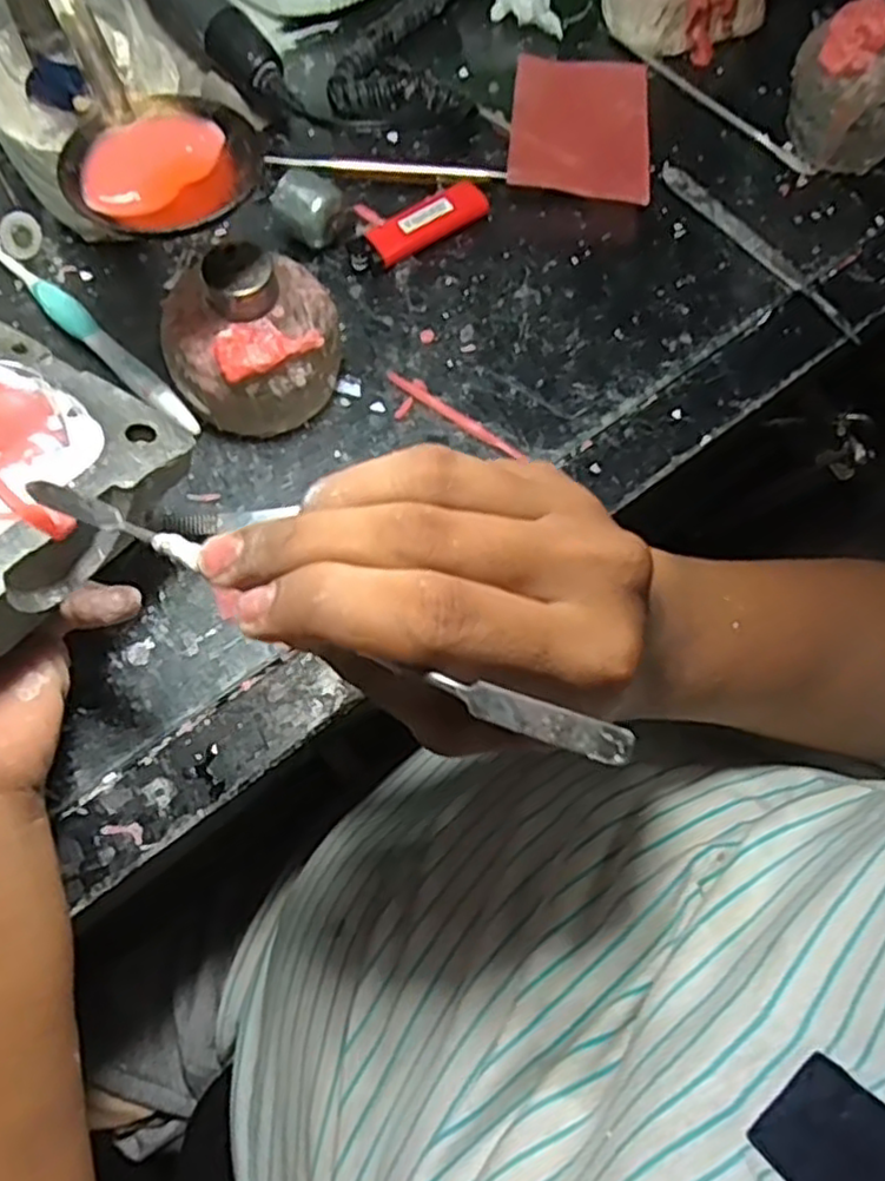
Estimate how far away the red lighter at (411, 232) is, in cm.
41.4
